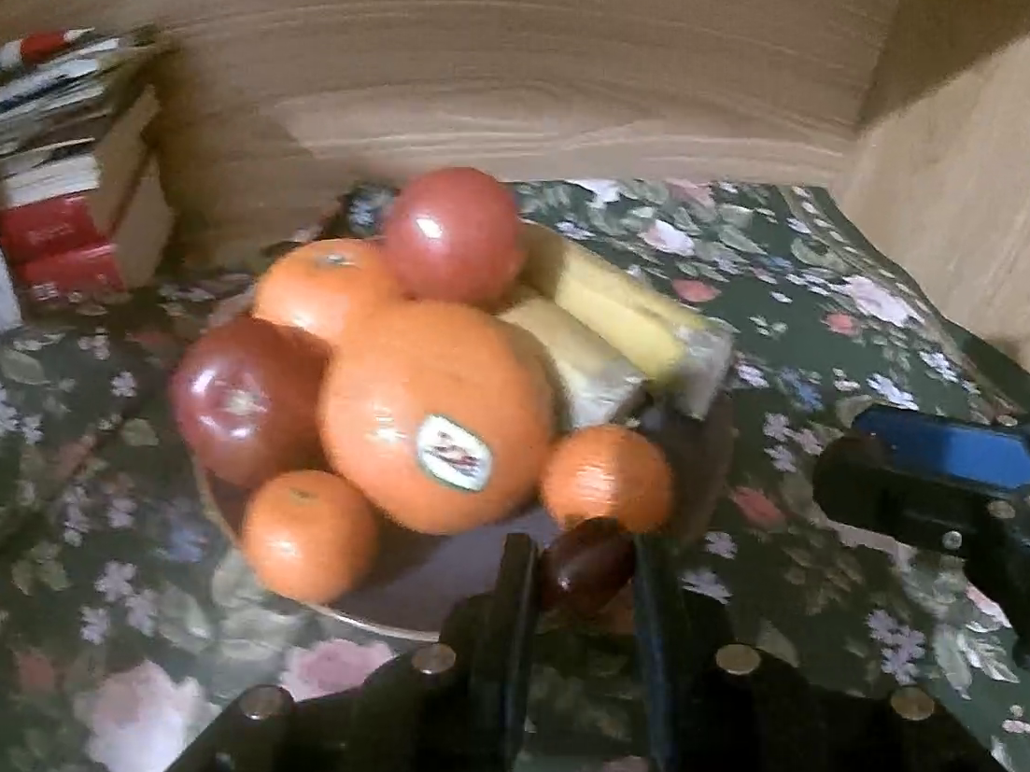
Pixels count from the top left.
<question>If your backpack had only a little room left, which would be easier to squeeze in: the dark red apple @ [243, 388] or the oval sticker @ [450, 452]? Format: JSON</question>
<answer>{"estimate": "the oval sticker"}</answer>
<question>A hand sweeping in sideways from the right side of the frame would come level with which one first, the dark red apple @ [243, 388] or the oval sticker @ [450, 452]? Format: JSON</question>
<answer>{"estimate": "the oval sticker"}</answer>
<question>Suppose a gap were cut just big enough for the dark red apple @ [243, 388] to drop through. Could the oval sticker @ [450, 452] be dropped through it? Format: JSON</question>
<answer>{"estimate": "yes"}</answer>
<question>To make space for a caption beside the oval sticker @ [450, 452], away from the dark red apple @ [243, 388], should the image be padded on the left or right edge? Format: JSON</question>
<answer>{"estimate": "right"}</answer>
